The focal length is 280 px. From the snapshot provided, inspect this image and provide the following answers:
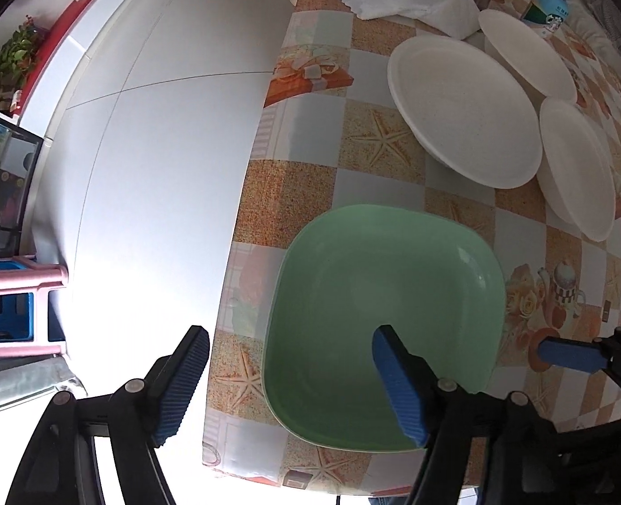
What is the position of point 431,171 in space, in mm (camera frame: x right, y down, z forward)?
(91, -61, 187)

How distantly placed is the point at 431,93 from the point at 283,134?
134 millimetres

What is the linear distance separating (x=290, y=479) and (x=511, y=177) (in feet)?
0.906

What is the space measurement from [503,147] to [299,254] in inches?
7.09

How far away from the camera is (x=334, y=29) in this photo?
0.199m

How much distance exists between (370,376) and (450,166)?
0.144 m

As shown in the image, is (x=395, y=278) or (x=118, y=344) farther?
(x=118, y=344)

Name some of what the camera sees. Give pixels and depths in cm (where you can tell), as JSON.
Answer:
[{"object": "pale green square plastic plate", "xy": [387, 307], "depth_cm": 17.6}, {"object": "patterned oilcloth-covered bench", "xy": [306, 204], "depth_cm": 18.4}, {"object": "blue-and-white cup", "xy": [550, 5]}]

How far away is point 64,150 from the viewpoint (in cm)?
82.3

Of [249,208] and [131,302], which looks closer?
[249,208]

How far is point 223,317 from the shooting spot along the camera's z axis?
18.0cm

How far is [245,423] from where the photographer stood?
170 millimetres

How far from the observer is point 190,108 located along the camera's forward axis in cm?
80.1

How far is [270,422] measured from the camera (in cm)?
17.1

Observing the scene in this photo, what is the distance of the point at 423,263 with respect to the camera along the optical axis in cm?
17.4

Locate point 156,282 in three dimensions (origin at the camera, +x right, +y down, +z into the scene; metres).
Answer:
(-0.472, 0.091, 0.754)

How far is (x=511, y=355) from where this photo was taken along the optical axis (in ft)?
0.574

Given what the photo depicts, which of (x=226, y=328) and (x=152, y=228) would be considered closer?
(x=226, y=328)
